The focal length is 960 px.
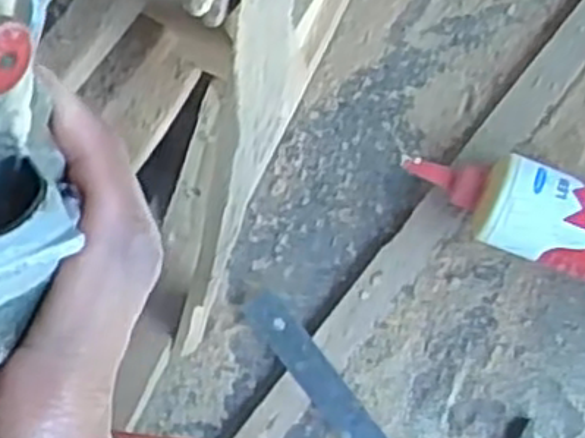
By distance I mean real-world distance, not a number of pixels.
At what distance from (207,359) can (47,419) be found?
53.0 cm

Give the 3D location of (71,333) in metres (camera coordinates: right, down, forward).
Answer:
(-0.045, 0.023, 0.193)

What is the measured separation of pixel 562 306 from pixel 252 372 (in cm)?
23.3

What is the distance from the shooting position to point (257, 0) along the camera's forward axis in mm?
366

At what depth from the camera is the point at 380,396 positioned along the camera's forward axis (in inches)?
27.94

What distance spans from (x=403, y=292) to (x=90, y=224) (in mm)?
529

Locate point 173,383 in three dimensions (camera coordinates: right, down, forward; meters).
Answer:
(-0.089, 0.123, 0.718)

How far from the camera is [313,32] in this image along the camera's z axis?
0.668 meters

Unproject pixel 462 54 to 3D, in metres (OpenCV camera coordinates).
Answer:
(0.125, -0.120, 0.717)

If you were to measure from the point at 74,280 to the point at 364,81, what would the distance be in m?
0.547

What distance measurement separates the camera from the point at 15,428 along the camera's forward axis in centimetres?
18.8

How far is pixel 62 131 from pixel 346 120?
527 millimetres

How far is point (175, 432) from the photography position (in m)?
0.715

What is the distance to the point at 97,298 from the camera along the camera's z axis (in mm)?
196

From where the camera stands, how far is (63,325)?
0.193 metres

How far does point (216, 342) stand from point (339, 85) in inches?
8.32

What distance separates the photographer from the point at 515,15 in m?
0.714

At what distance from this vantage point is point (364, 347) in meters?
0.708
